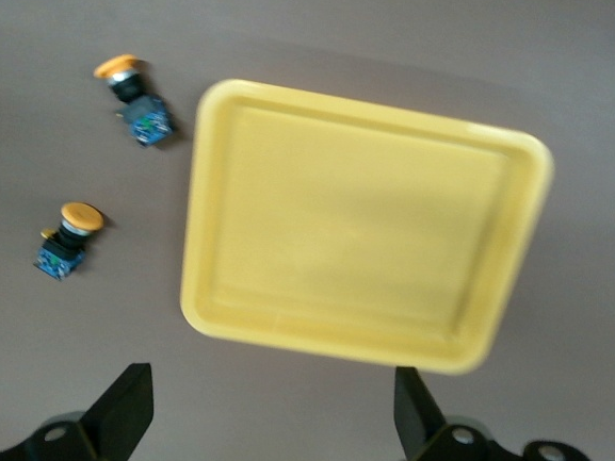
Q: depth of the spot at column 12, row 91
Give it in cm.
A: 39.5 centimeters.
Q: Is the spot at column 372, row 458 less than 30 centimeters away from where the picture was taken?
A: No.
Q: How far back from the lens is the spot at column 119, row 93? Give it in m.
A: 0.362 meters.
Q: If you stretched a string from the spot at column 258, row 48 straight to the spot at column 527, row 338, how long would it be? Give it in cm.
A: 42.6 centimeters.
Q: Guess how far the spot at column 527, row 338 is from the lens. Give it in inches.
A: 18.5 inches.
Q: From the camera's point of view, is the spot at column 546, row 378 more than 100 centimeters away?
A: No.
